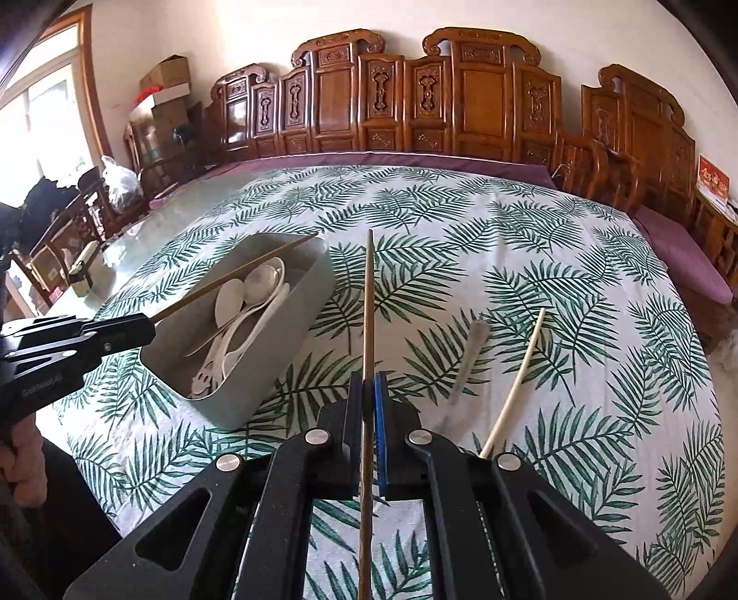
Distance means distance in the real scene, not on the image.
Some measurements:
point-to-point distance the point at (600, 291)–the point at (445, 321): 0.22 meters
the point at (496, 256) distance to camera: 0.33 meters
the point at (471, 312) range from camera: 0.27 meters
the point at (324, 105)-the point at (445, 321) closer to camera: the point at (445, 321)
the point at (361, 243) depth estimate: 0.37 meters
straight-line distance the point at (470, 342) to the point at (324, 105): 1.41 meters
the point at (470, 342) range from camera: 0.24 meters
